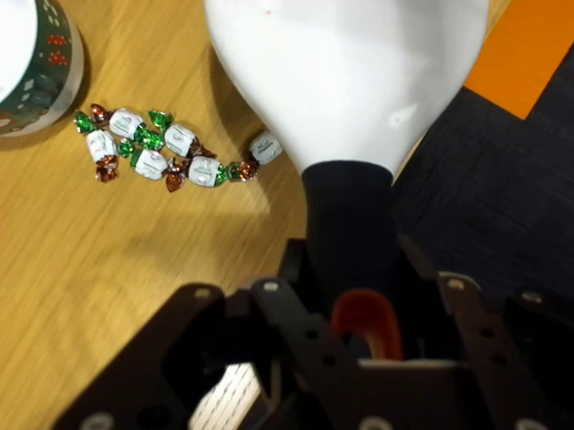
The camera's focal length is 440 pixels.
Which sits closer to the camera, the surface at <315, 386> or the surface at <527, 58>, in this frame?
(1) the surface at <527, 58>
(2) the surface at <315, 386>
2

How far back from the lens is the surface at <499, 139>?
(1) 27 inches
(2) 69 inches
(3) 17 inches
(4) 43 inches
4

How far is the surface at <478, 190> to the surface at <323, 278>?
(1) 14 inches
(2) 42 inches
(3) 24 inches
2

In this picture, how far from the camera is the surface at <323, 278>? Report lengths in inches. A rough figure will do.
6 inches.

From the camera, how far is the surface at <478, 190>?
(1) 9 inches
(2) 43 inches
(3) 93 inches
(4) 20 inches
2

